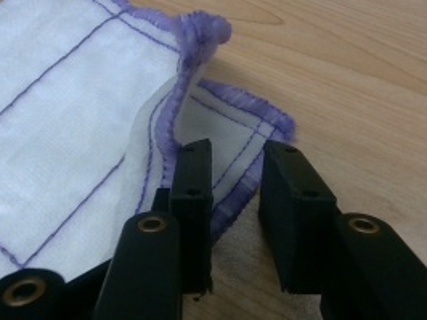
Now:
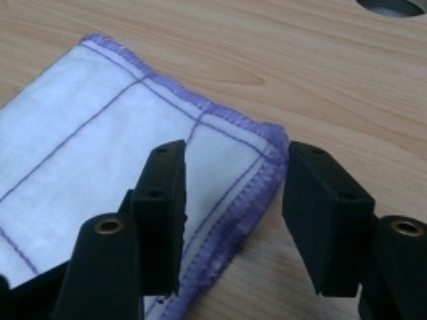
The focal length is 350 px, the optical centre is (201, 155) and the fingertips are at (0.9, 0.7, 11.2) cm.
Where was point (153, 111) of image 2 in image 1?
[134, 51]
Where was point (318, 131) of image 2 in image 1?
[347, 80]
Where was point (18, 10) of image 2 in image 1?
out of view
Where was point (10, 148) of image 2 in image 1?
out of view
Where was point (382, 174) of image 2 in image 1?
[421, 133]
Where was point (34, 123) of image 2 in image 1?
out of view
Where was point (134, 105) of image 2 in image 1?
[110, 44]
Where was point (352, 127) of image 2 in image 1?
[386, 79]
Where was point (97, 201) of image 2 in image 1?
[70, 158]
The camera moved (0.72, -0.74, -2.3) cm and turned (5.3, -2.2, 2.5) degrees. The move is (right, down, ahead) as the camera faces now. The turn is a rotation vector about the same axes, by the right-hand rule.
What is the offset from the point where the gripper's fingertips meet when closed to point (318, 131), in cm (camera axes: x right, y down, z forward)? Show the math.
Same point in image 1: (347, 80)
Lens distortion: small
Without the rotation = (347, 80) rotated by (-5.3, 2.2, -2.5) degrees = (358, 106)
Shift in x = 358 - 318 = 40 px
Pixels from centre = 358 - 201 = 157 px
Depth = (focal length * move right - pixels from centre * move ahead) / shift = (350 * 0.72 - 157 * (-2.3)) / 40 = (252 - (-361.1)) / 40 = 613.1 / 40 = 15.3 cm
Right of the camera = (x - centre x) * depth / focal length = (318 - 201) * 15.3 / 350 = 5.1 cm
Down from the camera = (y - centre y) * depth / focal length = (131 - 155) * 15.3 / 350 = -1.0 cm
Offset = (right, down, depth) - fingertips = (5.1, -1.0, 15.3) - (0.9, 0.7, 11.2) = (4.2, -1.7, 4.1) cm
Between the fingers? no
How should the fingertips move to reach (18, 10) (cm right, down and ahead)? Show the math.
Same point in image 1: out of view, so can't triangulate
Depth ~ 24.2 cm
Right of the camera ~ -12.8 cm
Down from the camera ~ -10.1 cm
Offset = (right, down, depth) - fingertips = (-12.8, -10.1, 24.2) - (0.9, 0.7, 11.2) = (-13.7, -10.8, 13.0) cm
Between the fingers? no
